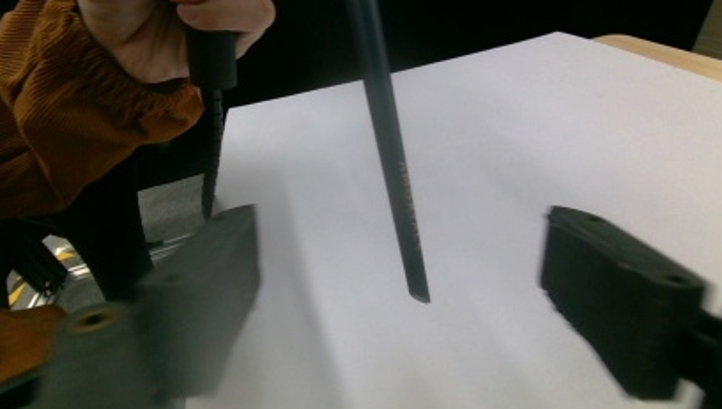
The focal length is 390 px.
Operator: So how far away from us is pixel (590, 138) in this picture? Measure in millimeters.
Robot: It's about 327 millimeters away.
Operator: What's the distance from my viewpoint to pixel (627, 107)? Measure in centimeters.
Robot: That's 35.8 centimeters.
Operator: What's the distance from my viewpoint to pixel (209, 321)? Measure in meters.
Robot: Pixel (209, 321) sits about 0.071 meters away.
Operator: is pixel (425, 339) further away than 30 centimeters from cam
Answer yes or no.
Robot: no
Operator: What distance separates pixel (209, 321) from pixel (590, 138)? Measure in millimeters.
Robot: About 350 millimeters.
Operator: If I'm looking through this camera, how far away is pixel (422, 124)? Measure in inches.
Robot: Somewhere near 15.6 inches.
